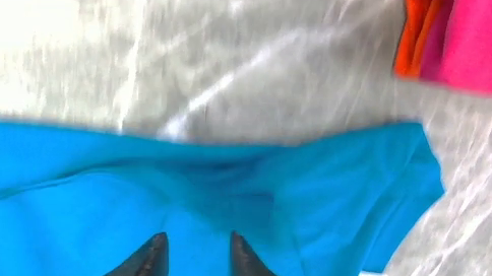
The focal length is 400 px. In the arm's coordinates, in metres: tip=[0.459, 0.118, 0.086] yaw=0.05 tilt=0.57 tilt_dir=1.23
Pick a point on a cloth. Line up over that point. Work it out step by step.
Cloth: pixel (3, 216)
Going straight down, the gripper lands at: (174, 188)
Gap right in the image ≈ -0.083 m
Gap up in the image ≈ -0.008 m
Image right, in the arm's axes = (cos(yaw), sin(yaw)) = (cos(0.05), sin(0.05)) = (0.999, 0.050)
Image up, in the arm's axes = (-sin(yaw), cos(yaw)) = (-0.050, 0.999)
Move = gap right · image right + gap up · image up = -0.083 · (0.999, 0.050) + (-0.008) · (-0.050, 0.999) = (-0.083, -0.012) m
Target = tip + move = (0.459, 0.118) + (-0.083, -0.012) = (0.376, 0.106) m
Length of the move = √((-0.083)² + (-0.012)²) = 0.084 m
Lined up before moving (within 0.02 m)? 0.084 ≥ 0.02, so no
